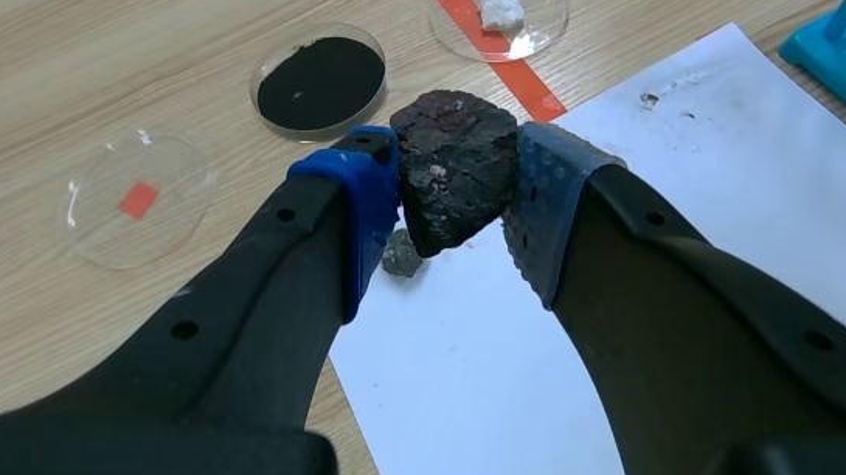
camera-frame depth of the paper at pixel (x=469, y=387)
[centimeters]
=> The camera is 28 centimeters from the paper at pixel (x=469, y=387).
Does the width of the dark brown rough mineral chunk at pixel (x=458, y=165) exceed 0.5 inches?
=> Yes
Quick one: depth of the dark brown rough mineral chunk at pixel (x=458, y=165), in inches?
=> I'd say 5 inches.
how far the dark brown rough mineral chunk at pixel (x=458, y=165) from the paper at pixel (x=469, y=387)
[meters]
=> It comes to 0.18 meters.
